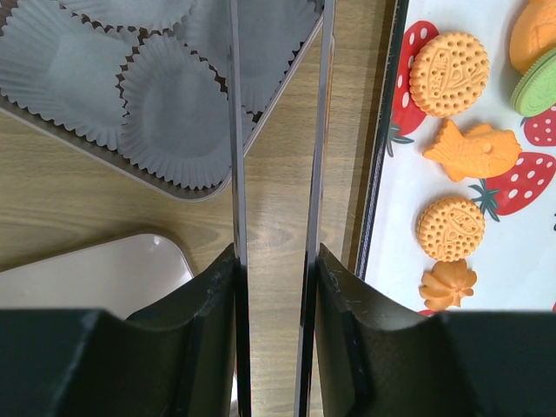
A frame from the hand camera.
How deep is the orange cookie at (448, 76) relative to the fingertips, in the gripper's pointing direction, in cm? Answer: 11.0 cm
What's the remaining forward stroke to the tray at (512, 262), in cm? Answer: 5.6 cm
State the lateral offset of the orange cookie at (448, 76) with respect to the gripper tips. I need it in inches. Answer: 4.1 in to the right
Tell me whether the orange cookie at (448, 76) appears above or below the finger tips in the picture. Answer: above
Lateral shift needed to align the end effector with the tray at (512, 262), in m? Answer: 0.186 m to the right
